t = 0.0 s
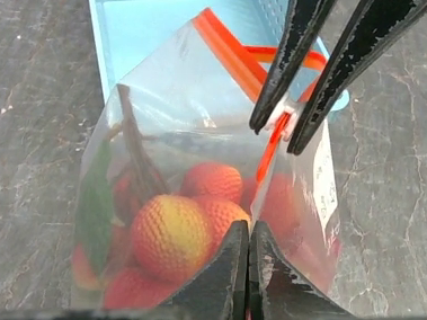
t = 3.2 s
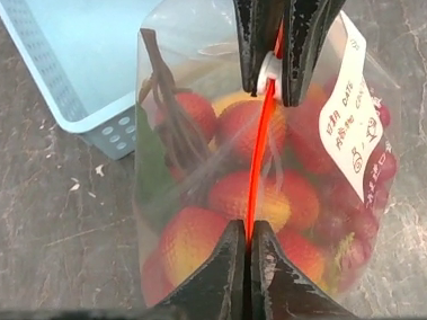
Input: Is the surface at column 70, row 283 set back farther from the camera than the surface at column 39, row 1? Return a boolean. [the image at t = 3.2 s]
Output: False
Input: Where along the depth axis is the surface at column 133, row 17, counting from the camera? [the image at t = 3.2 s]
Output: Roughly 449 mm
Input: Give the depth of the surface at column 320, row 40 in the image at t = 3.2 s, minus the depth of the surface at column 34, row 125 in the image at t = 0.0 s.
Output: -319 mm
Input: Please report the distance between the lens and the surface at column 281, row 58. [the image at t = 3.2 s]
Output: Roughly 141 mm
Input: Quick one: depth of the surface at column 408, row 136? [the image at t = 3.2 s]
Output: Roughly 357 mm
